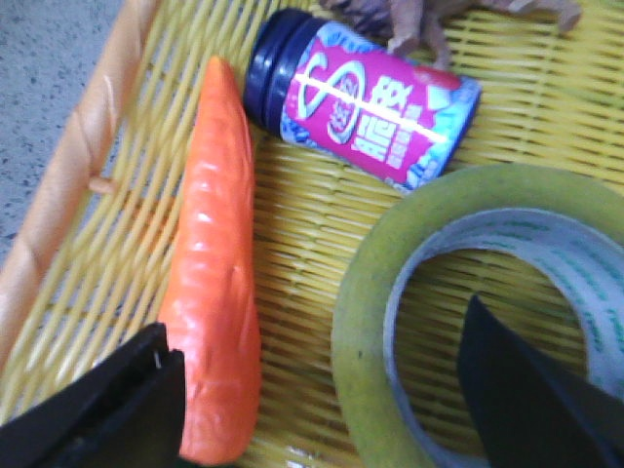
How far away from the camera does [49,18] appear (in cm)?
24.9

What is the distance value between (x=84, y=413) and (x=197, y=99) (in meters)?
0.134

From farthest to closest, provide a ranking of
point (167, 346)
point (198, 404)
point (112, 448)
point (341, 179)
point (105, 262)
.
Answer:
point (341, 179) > point (105, 262) > point (198, 404) > point (167, 346) > point (112, 448)

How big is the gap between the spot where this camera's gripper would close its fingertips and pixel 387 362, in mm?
29

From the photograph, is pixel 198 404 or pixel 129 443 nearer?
pixel 129 443

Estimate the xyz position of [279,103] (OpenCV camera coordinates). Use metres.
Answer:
(-0.011, -0.044, 0.178)

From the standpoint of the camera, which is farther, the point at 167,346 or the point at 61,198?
the point at 61,198

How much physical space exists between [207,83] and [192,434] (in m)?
0.123

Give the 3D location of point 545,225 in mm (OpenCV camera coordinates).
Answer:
(75, 1, 154)

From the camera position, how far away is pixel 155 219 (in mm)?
178

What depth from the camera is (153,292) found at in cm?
17.8

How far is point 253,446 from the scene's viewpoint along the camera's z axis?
18.1cm

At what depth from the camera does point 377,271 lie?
145mm

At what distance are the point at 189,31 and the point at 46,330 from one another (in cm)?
11.8

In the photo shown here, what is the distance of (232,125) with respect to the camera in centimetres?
17.7

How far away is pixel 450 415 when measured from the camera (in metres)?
0.178

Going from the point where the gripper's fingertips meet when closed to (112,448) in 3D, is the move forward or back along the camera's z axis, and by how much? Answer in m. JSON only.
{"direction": "back", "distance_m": 0.035}

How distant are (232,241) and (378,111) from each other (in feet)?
0.221

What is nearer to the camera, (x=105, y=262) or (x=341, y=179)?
(x=105, y=262)

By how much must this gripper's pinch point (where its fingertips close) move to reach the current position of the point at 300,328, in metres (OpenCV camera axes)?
(-0.006, 0.010, 0.076)

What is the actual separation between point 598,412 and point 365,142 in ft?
0.382

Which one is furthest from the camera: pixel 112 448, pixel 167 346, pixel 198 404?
pixel 198 404

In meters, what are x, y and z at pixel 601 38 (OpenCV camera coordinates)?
(0.123, -0.078, 0.204)

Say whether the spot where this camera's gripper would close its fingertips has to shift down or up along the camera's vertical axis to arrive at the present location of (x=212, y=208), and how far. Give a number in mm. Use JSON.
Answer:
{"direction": "up", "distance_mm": 37}

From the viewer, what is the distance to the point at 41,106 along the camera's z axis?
23.6 centimetres

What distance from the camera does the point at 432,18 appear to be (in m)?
0.192

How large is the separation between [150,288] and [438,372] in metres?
0.112
